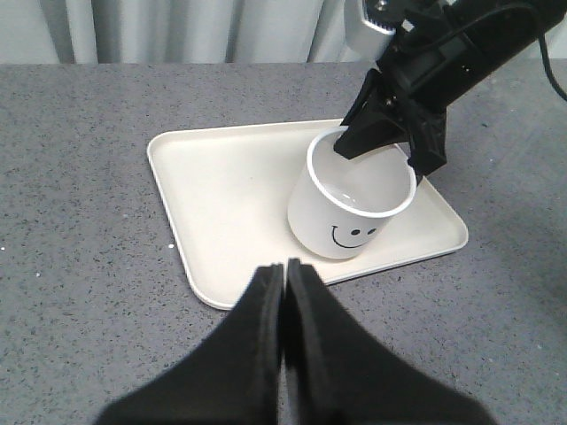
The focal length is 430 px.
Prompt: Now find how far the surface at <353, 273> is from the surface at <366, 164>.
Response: 0.100m

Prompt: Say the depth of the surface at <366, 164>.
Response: 0.400m

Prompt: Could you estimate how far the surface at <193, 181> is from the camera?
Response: 0.436m

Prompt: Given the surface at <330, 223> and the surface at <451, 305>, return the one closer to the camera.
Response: the surface at <330, 223>

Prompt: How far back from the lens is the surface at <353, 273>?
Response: 0.386m

